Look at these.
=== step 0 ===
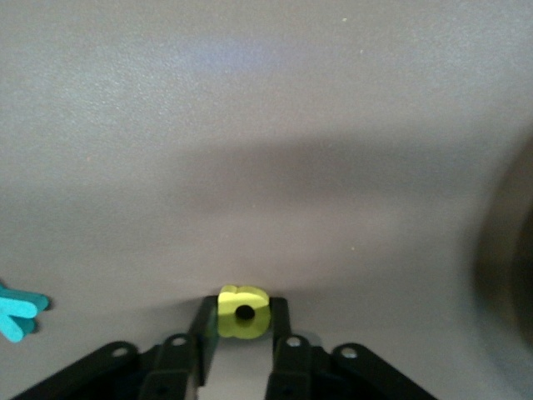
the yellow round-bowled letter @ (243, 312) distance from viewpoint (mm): 156
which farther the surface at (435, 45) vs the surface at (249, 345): surface at (249, 345)
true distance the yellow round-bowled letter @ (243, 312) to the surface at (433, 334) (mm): 97
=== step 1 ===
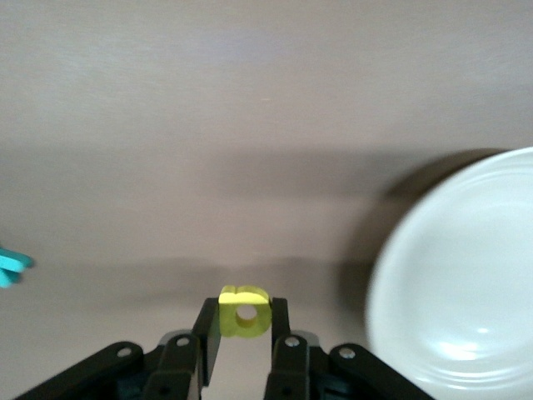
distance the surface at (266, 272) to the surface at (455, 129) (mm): 151
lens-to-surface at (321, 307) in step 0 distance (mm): 158
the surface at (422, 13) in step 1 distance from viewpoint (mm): 183
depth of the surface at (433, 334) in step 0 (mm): 162
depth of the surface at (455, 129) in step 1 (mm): 200
